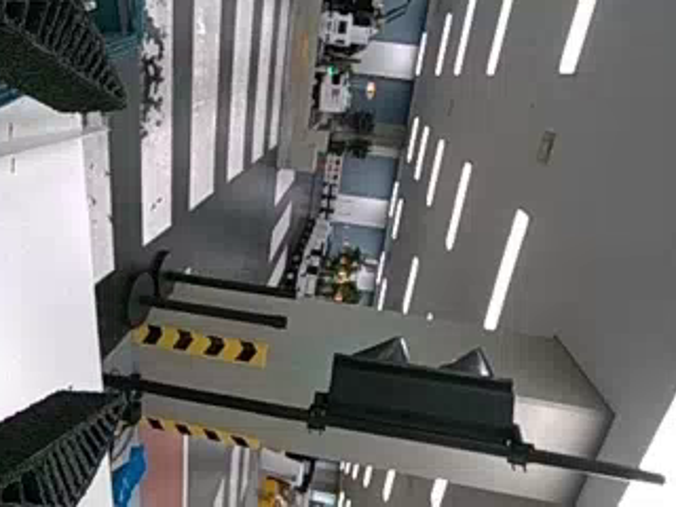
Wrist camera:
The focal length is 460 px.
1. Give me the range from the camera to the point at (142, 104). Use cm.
229.4
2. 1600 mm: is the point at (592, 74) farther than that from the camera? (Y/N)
Y
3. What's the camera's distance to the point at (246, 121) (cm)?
449.4
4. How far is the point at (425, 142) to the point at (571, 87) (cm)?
668.4
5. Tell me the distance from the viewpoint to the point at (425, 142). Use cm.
1029.6
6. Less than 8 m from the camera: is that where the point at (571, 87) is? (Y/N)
Y
